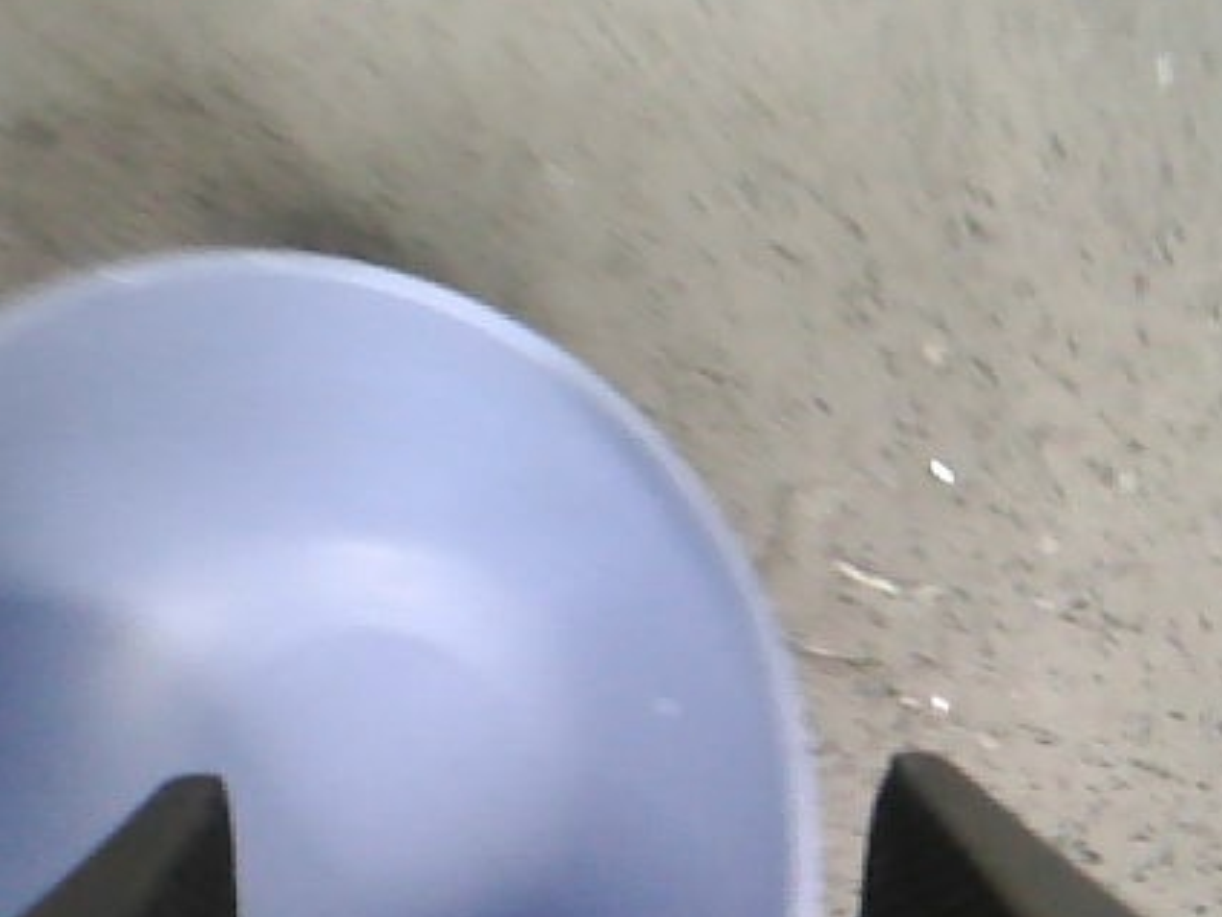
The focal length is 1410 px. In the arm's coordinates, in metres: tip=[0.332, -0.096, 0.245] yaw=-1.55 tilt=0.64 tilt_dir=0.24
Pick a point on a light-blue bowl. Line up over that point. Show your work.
Light-blue bowl: at (283, 526)
Going straight down, the gripper lands at: (670, 864)
Gap right in the image ≈ -0.066 m
Gap up in the image ≈ 0.059 m
Image right, in the arm's axes = (cos(yaw), sin(yaw)) = (cos(-1.55), sin(-1.55)) = (0.021, -1.000)
Image up, in the arm's axes = (-sin(yaw), cos(yaw)) = (1.000, 0.021)
Move = gap right × image right + gap up × image up = -0.066 × (0.021, -1.000) + 0.059 × (1.000, 0.021) = (0.058, 0.067) m
Target = tip + move = (0.332, -0.096) + (0.058, 0.067) = (0.390, -0.029) m
Length of the move = √(0.058² + 0.067²) = 0.089 m
Lined up to begin with (within 0.02 m)? 0.089 ≥ 0.02, so no
